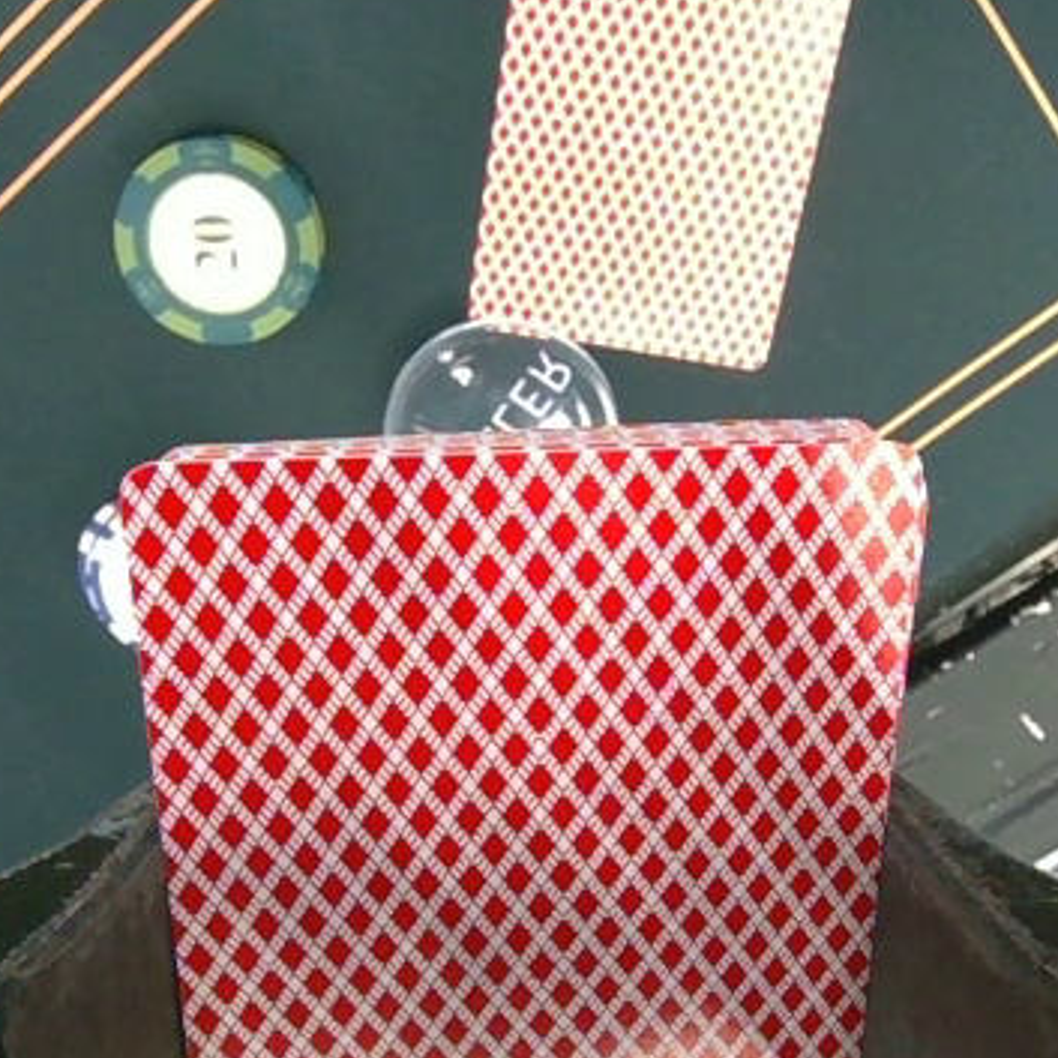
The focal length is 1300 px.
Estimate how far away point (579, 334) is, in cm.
26.9
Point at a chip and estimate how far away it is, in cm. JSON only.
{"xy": [217, 235], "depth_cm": 25.3}
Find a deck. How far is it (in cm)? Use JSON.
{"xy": [520, 786], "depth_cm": 10.7}
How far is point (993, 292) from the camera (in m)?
0.266
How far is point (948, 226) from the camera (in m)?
0.260
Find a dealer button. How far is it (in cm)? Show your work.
Pixel: (496, 379)
Opposite edges: (395, 380), (604, 373)
Size in pixels = sqrt((604 - 395)^2 + (380 - 373)^2) = 209 px
Actual size ≈ 4.4 cm
Depth = focal length * actual size / size in pixels = 1300 * 4.4 / 209 = 27.4 cm
